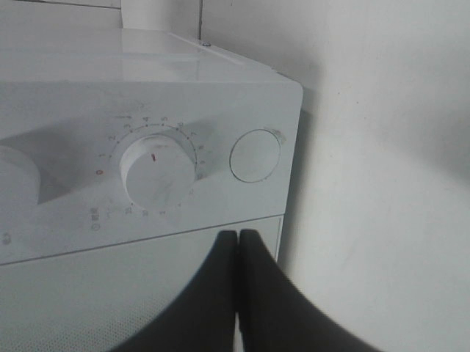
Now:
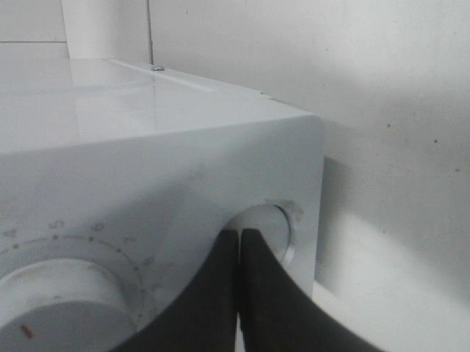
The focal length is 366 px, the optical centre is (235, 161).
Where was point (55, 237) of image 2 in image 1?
[162, 124]
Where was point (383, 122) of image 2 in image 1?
[336, 92]
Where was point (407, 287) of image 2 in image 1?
[338, 186]
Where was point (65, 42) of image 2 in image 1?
[120, 8]
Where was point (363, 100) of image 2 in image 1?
[328, 78]
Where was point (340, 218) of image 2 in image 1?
[310, 149]
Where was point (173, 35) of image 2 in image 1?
[219, 20]
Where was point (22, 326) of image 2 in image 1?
[152, 154]
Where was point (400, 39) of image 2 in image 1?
[348, 45]
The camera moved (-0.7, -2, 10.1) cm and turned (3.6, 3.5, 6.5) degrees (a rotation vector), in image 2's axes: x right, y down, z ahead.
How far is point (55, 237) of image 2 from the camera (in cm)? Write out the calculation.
Match in image 1: (162, 124)
Lens distortion: small
Without the rotation = (162, 124) rotated by (-3.6, -3.5, -6.5) degrees = (136, 157)
Disparity in x = 136 - 55 = 81 px
Pixels from centre = 136 - 235 = -99 px
Depth = (focal length · move right - pixels from centre · move ahead) / disparity = (366 · (-0.7) - (-99) · 10.1) / 81 = (-256.2 - (-999.9)) / 81 = 743.7 / 81 = 9.2 cm
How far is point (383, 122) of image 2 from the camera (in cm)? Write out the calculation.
Match in image 1: (336, 92)
Lens distortion: small
Without the rotation = (336, 92) rotated by (-3.6, -3.5, -6.5) degrees = (305, 107)
Disparity in x = 305 - 383 = -78 px
Pixels from centre = 305 - 235 = 70 px
Depth = (focal length · move right - pixels from centre · move ahead) / disparity = (366 · (-0.7) - 70 · 10.1) / (-78) = (-256.2 - 707) / (-78) = -963.2 / (-78) = 12.3 cm
